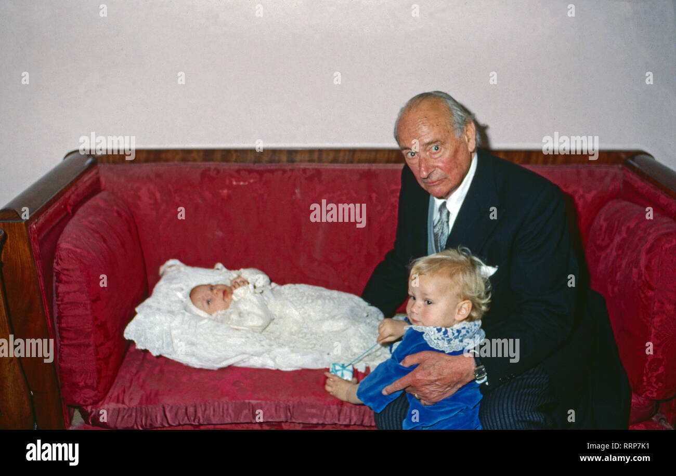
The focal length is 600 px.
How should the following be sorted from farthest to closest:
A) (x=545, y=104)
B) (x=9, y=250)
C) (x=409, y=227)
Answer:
(x=545, y=104), (x=409, y=227), (x=9, y=250)

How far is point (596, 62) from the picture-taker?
7.95ft

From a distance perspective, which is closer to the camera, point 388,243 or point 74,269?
point 74,269

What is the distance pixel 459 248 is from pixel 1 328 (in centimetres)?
137

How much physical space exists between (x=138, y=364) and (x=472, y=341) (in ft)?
3.71

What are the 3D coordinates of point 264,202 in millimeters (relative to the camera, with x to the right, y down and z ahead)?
(-286, -139, 2354)

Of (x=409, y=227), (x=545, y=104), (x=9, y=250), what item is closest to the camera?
(x=9, y=250)

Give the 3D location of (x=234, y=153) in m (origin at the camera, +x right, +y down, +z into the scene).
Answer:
(-0.41, -0.34, 2.39)

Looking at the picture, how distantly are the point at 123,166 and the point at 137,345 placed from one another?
739 millimetres

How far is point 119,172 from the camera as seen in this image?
235 centimetres

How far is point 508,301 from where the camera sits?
1.87 m

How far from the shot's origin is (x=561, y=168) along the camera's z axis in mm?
2318

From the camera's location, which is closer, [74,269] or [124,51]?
[74,269]

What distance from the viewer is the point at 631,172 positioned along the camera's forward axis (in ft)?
7.36

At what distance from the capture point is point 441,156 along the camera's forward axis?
1.78 meters

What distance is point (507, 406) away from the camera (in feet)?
5.64

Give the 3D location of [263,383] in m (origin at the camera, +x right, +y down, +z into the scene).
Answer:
(-0.24, 0.48, 1.97)

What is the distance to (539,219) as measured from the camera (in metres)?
1.78

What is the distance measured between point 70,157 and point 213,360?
3.36 ft

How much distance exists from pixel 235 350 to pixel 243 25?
1275 millimetres

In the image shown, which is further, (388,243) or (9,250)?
(388,243)

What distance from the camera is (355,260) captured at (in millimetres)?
2408

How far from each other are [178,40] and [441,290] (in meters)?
1.49
